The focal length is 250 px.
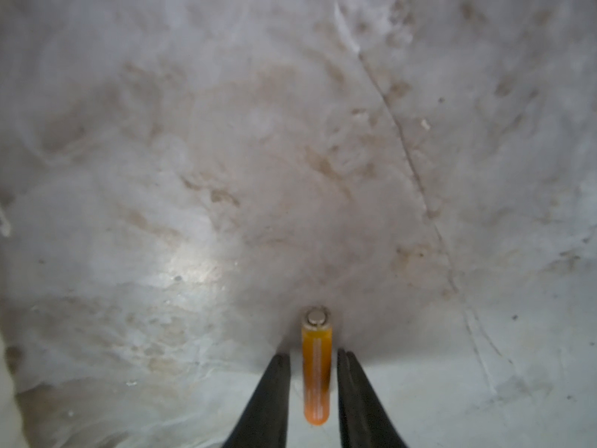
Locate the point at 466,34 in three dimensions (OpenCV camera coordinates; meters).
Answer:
(0.043, -0.045, 0.061)

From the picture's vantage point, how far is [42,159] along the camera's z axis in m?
0.070

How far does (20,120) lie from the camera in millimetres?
67

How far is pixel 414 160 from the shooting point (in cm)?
7.2

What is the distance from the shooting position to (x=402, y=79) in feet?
0.212

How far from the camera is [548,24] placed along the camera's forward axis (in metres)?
0.061

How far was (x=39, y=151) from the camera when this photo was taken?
0.069 m

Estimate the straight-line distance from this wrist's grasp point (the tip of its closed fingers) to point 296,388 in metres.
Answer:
0.014

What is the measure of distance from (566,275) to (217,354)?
13.2 centimetres

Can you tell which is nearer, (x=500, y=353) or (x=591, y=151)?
(x=591, y=151)

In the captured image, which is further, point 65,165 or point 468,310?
point 468,310

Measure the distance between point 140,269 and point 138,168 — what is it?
3.0 centimetres

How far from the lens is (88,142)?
0.069 metres

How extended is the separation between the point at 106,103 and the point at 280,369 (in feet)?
0.282

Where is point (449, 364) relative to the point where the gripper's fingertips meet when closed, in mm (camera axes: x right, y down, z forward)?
(55, 4, 4)

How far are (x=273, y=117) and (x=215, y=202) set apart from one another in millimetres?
28

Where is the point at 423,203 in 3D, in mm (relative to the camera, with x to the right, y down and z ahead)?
(39, -6, 76)

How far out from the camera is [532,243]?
0.269ft

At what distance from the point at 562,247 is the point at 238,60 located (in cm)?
11.9

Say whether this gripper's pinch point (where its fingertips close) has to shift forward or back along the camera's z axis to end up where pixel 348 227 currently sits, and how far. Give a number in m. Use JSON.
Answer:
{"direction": "back", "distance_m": 0.017}

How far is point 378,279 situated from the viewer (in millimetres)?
85

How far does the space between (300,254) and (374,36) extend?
0.059m

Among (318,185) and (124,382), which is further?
(124,382)

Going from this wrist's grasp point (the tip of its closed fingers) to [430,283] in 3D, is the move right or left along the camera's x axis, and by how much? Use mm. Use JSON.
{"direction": "right", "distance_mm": 40}

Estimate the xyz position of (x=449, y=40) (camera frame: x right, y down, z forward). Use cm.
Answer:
(3.9, -4.4, 6.2)
